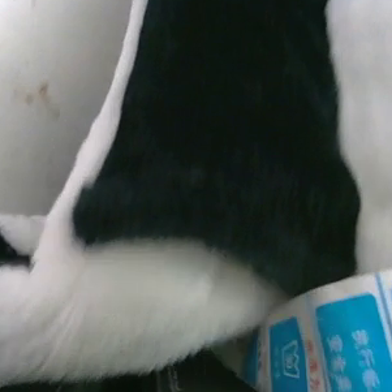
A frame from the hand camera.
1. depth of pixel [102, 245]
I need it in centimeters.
Roughly 9.4 cm
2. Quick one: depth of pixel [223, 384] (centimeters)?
Roughly 8.3 cm
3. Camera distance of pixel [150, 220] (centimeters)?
Roughly 9.9 cm
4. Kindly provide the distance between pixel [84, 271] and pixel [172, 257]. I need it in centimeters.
Roughly 1.7 cm
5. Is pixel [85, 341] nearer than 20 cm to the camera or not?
Yep
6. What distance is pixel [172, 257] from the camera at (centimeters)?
Roughly 10.0 cm
